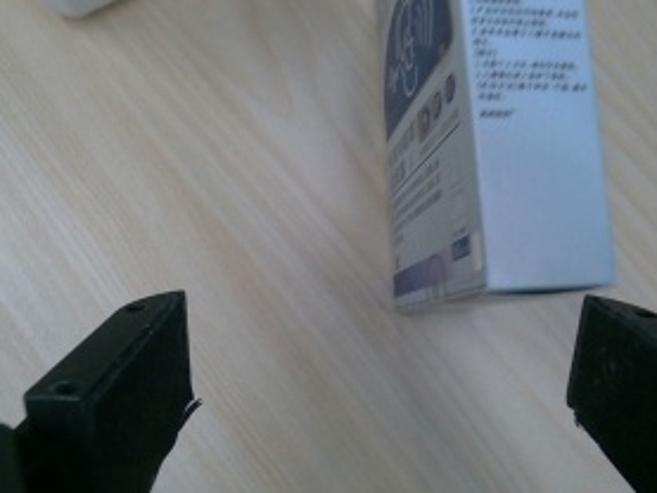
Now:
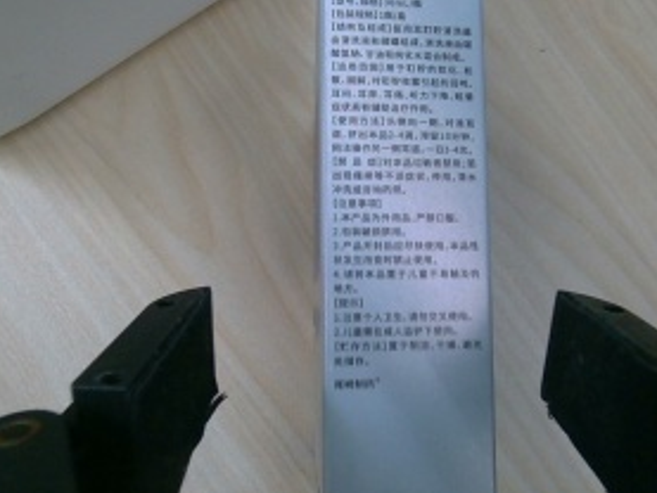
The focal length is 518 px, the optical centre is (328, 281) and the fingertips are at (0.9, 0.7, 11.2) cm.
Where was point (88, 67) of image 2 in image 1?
out of view
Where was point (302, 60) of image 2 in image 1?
out of view
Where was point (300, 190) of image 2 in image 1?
[365, 63]
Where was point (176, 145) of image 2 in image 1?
[254, 24]
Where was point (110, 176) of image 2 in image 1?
[194, 50]
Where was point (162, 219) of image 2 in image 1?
[245, 88]
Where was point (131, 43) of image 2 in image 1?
out of view
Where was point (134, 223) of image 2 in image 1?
[219, 92]
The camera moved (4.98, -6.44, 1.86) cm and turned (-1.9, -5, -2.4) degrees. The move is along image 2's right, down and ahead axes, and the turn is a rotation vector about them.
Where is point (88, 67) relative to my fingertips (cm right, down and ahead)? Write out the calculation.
In image 1: out of view, so can't triangulate
Depth ≈ 18.0 cm
Right of the camera = (x - centre x) × depth / focal length = (88 - 328) × 18.0 / 518 = -8.3 cm
Down from the camera = (y - centre y) × depth / focal length = (67 - 281) × 18.0 / 518 = -7.4 cm
Offset = (right, down, depth) - fingertips = (-8.3, -7.4, 18.0) - (0.9, 0.7, 11.2) = (-9.2, -8.1, 6.8) cm
Would the fingertips close on that exact spot? no
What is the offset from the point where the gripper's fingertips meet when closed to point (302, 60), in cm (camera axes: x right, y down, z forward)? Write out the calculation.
In image 1: out of view, so can't triangulate
Depth ≈ 19.9 cm
Right of the camera = (x - centre x) × depth / focal length = (302 - 328) × 19.9 / 518 = -1.0 cm
Down from the camera = (y - centre y) × depth / focal length = (60 - 281) × 19.9 / 518 = -8.5 cm
Offset = (right, down, depth) - fingertips = (-1.0, -8.5, 19.9) - (0.9, 0.7, 11.2) = (-1.9, -9.2, 8.7) cm
Would the fingertips close on that exact spot? no
